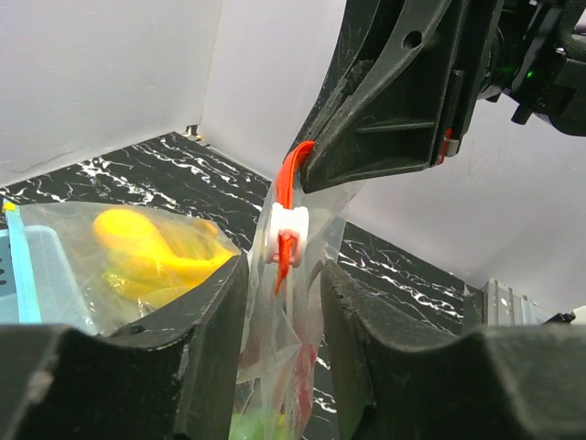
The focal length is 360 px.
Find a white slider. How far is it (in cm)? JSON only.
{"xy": [291, 222], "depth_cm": 13.3}
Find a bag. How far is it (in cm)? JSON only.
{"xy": [284, 321], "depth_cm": 15.8}
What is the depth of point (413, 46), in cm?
16.0
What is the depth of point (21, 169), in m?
0.548
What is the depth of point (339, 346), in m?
0.098
